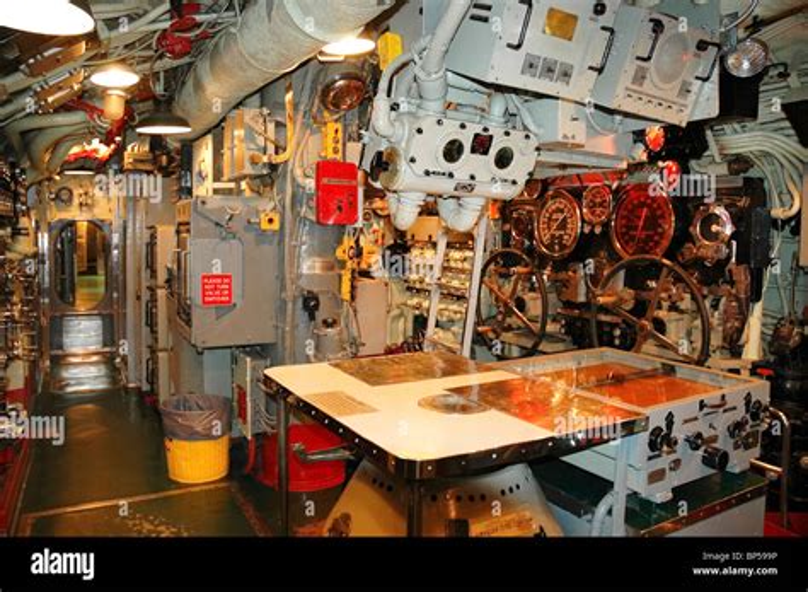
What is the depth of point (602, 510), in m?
2.385
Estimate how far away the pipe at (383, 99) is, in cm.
241.8
